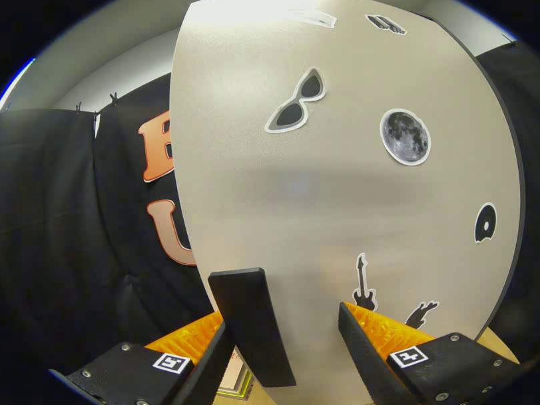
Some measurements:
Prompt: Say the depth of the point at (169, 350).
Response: 3.0 inches

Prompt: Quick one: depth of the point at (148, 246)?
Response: 32.7 inches

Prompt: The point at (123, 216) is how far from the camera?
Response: 32.3 inches

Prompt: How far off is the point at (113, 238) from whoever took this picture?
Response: 31.1 inches

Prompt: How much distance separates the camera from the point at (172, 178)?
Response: 31.0 inches

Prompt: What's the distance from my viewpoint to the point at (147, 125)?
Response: 32.3 inches

